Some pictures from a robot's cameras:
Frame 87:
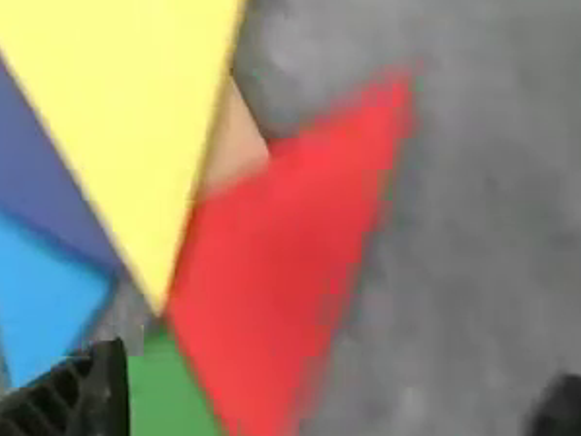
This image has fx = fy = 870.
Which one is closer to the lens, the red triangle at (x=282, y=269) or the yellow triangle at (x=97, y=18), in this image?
the yellow triangle
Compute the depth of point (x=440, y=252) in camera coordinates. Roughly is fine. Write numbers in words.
eight inches
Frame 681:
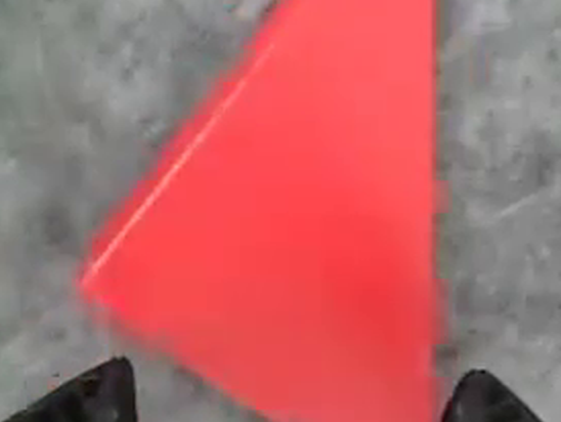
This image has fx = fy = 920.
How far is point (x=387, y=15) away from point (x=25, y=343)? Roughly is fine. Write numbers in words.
three inches
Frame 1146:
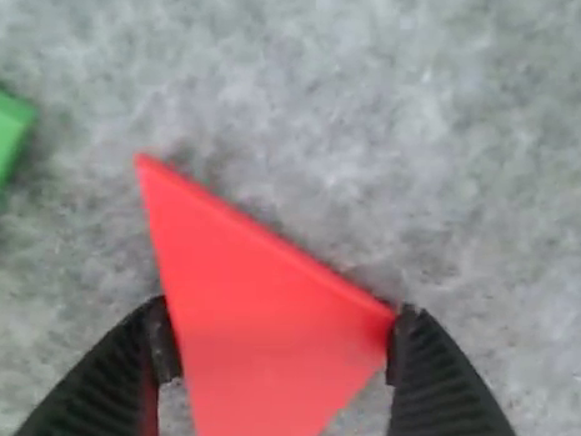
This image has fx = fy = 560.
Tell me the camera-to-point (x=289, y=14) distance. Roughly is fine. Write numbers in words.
four inches
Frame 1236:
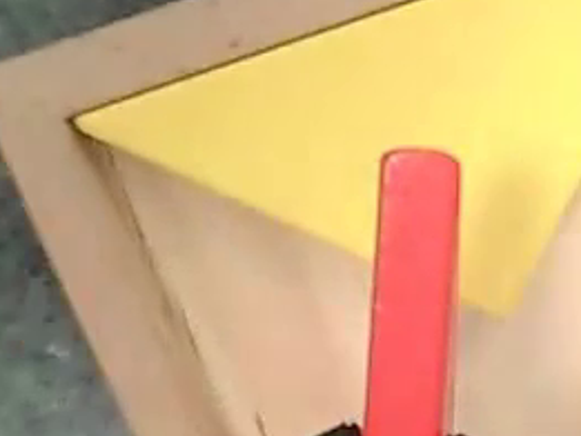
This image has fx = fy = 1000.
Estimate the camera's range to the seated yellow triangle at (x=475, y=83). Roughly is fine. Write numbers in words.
six inches
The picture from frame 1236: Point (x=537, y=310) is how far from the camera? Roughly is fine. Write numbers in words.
six inches
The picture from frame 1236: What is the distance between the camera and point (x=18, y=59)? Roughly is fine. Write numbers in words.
six inches
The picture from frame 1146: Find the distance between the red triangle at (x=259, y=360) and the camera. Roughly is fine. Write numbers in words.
four inches
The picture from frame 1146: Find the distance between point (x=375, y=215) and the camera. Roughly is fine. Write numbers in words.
four inches
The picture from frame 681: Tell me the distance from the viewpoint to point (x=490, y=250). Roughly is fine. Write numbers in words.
six inches
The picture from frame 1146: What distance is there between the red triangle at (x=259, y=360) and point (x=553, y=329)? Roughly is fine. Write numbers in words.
three inches
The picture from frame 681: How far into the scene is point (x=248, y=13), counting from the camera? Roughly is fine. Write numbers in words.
five inches
